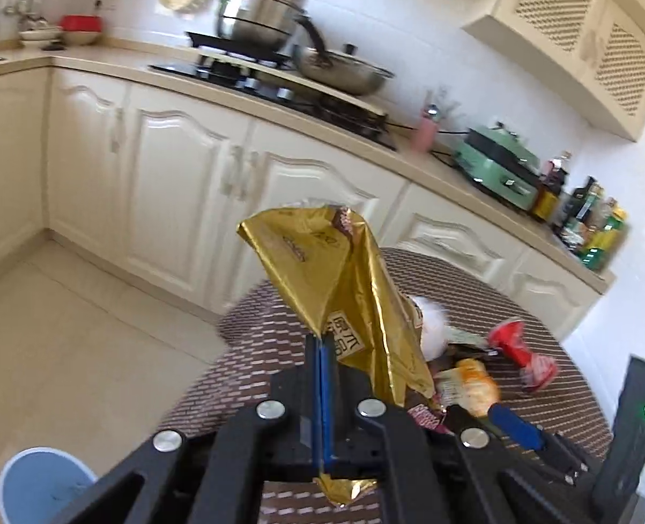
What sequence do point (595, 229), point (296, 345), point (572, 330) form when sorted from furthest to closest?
1. point (572, 330)
2. point (595, 229)
3. point (296, 345)

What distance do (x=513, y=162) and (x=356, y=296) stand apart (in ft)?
2.999

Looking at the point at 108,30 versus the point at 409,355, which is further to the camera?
the point at 108,30

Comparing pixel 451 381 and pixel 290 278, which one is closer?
pixel 290 278

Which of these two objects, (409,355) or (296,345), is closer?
(409,355)

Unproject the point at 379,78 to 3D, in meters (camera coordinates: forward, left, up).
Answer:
(0.885, -0.177, 0.557)

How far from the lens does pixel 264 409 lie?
81 mm

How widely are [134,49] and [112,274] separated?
1035 millimetres

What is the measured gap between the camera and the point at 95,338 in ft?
2.890

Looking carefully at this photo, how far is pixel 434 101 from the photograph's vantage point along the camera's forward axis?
113.4cm

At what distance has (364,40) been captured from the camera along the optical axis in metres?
1.059

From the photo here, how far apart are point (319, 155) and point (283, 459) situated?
0.768 m

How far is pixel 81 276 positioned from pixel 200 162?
72.3 cm

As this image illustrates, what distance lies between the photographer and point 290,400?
0.090 meters

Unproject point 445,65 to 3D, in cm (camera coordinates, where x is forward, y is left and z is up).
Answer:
(105.8, -48.3, 76.5)

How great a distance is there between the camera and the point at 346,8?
1.001 metres

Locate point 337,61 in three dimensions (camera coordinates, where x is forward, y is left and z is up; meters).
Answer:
(0.784, -0.043, 0.545)

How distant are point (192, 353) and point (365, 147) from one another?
0.833 meters

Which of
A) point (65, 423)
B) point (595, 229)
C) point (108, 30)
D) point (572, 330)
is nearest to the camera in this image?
point (65, 423)

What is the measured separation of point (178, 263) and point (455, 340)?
90.5 cm

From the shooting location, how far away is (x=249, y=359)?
26.9 centimetres

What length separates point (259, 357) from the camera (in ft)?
0.879

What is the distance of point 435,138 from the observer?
1.183 m
